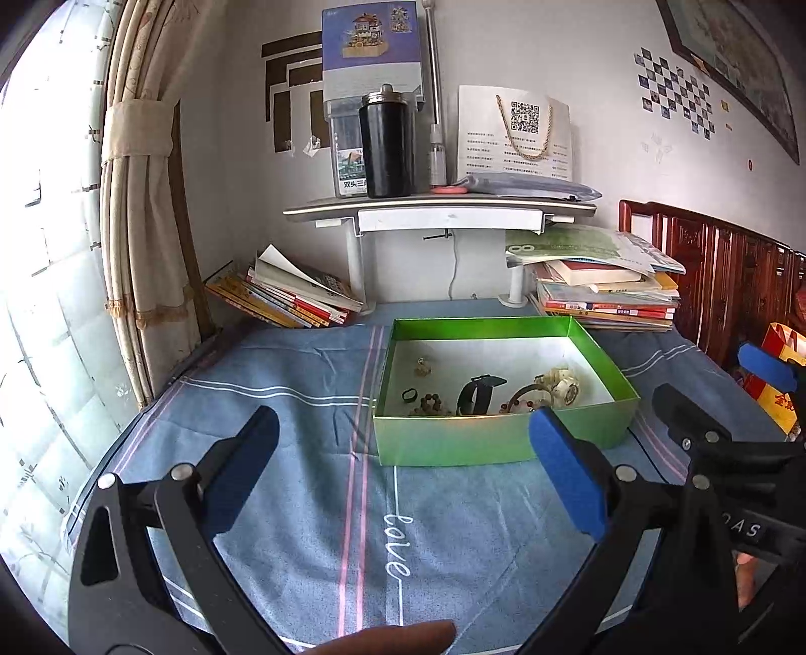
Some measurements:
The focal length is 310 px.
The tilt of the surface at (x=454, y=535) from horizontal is 0°.
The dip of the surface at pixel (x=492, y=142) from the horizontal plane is 89°.
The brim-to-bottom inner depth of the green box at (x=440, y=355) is 7.0 cm.
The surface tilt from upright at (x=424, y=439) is 1°.
